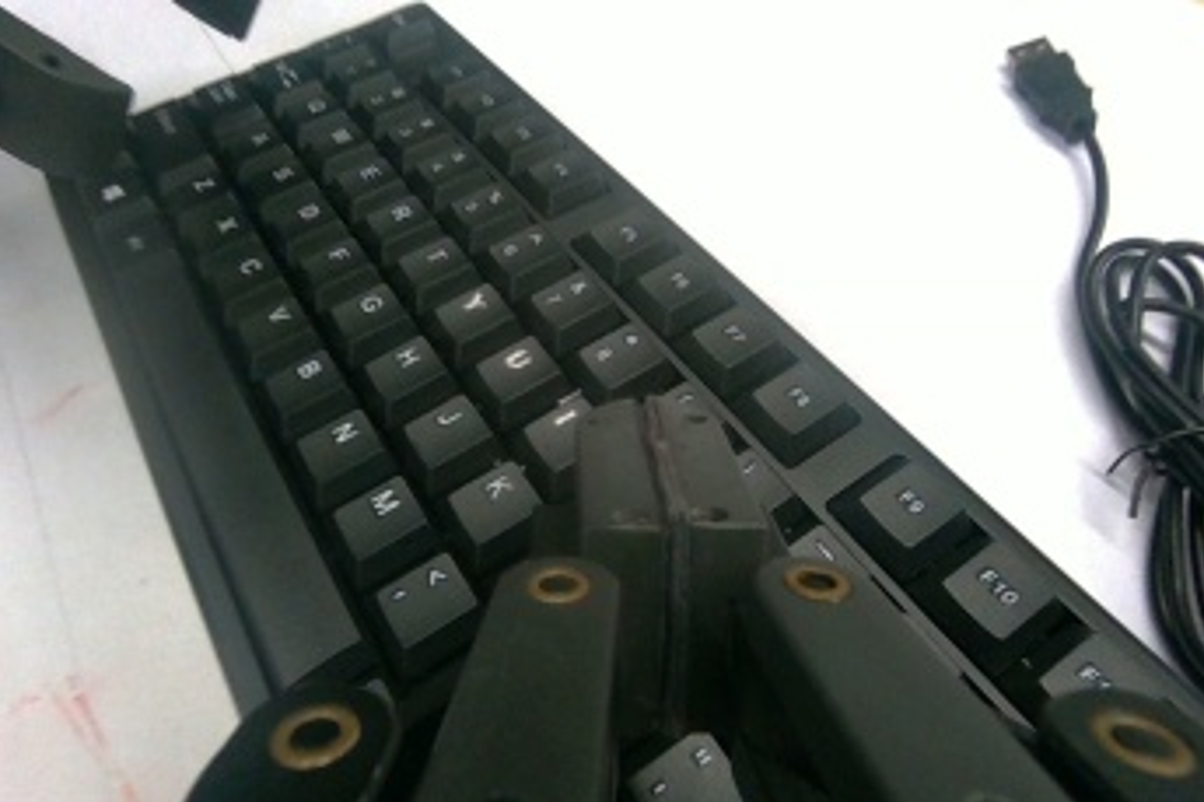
If the robot picked up the plug, which horizontal direction would it need to carry it to reach the keyboard located at <390, 281>? Answer in JSON. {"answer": "left"}
Take the keyboard located at <390, 281> as the reference point: in the frame, is the plug up or down from it? Answer in JSON. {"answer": "up"}
Is the plug under 0.7 centimeters across? Answer in JSON. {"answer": false}
